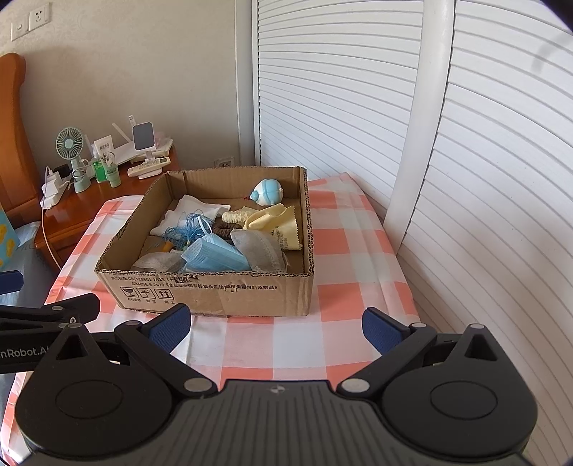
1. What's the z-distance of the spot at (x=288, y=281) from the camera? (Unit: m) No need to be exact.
0.26 meters
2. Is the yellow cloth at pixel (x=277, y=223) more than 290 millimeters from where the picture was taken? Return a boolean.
True
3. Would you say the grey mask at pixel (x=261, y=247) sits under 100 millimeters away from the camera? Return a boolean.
False
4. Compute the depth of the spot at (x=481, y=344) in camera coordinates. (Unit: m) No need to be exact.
0.07 meters
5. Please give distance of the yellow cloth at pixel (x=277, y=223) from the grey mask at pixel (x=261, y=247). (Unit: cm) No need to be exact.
7 centimeters
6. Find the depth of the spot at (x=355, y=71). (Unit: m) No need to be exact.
0.42 meters
